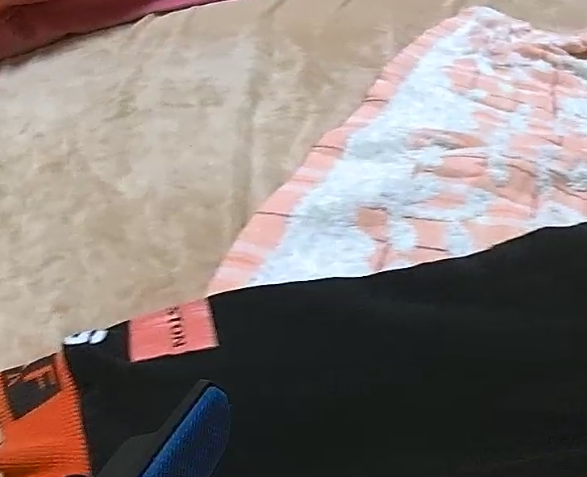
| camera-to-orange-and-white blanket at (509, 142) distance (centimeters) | 32.1 |
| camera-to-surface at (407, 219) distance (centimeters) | 28.2 |
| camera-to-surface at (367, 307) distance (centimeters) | 23.0 |
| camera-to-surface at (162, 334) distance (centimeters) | 22.3 |
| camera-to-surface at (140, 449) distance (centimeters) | 8.9 |
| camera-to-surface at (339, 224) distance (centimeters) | 28.2 |
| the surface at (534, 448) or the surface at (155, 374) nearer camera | surface at (534, 448) |
